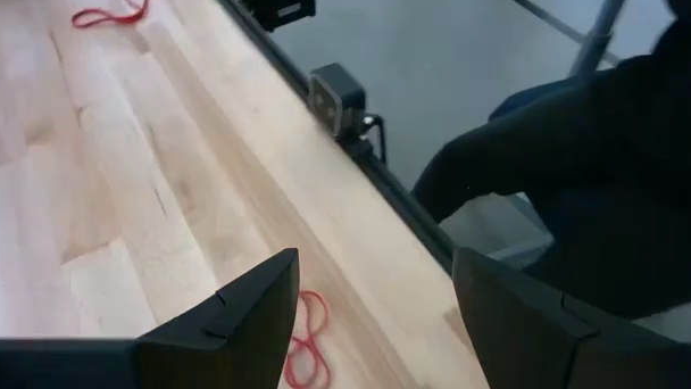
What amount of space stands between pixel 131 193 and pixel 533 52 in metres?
1.880

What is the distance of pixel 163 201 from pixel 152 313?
0.292ft

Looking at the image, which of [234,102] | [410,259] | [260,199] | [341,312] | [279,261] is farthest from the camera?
[234,102]

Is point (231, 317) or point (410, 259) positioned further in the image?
point (410, 259)

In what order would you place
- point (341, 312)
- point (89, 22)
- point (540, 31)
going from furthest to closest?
point (540, 31) → point (89, 22) → point (341, 312)

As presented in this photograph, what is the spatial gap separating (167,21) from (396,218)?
352 millimetres

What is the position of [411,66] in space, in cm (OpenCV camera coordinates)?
(29.5, -56.7, 163.4)

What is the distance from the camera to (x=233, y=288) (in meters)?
0.076

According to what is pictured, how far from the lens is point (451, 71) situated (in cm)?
162.8

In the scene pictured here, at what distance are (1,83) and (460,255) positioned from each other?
18.43 inches

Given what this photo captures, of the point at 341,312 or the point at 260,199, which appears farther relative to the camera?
the point at 260,199

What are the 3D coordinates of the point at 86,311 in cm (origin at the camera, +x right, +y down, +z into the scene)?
(-17.5, 7.9, 24.5)

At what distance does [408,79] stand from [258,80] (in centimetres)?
133.3

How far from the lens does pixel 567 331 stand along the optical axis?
6.1 centimetres

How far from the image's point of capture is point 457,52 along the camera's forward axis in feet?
5.568

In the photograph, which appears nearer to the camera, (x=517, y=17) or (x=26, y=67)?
(x=26, y=67)

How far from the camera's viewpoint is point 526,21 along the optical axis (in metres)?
1.843

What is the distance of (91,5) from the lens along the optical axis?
16.95 inches

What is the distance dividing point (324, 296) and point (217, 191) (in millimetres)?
124

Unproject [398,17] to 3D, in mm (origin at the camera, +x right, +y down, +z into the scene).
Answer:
(263, -880, 1832)

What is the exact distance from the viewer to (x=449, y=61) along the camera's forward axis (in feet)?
5.449

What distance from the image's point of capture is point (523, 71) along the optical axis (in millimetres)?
1639

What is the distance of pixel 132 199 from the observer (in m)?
0.293
